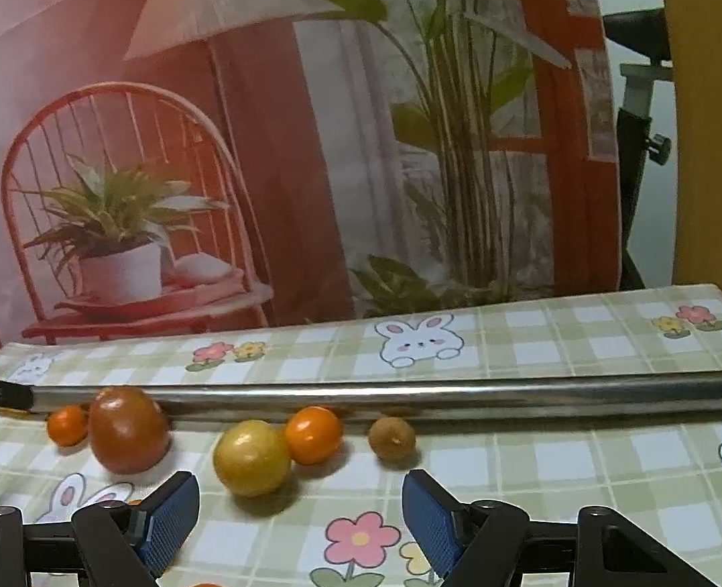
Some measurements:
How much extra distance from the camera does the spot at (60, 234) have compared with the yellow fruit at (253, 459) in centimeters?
About 38.7 centimetres.
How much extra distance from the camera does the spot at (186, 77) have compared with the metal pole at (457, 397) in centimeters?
About 26.0 centimetres.
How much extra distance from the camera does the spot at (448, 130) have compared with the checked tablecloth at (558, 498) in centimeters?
About 34.1 centimetres.
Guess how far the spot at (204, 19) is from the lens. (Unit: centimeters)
About 53.2 centimetres.
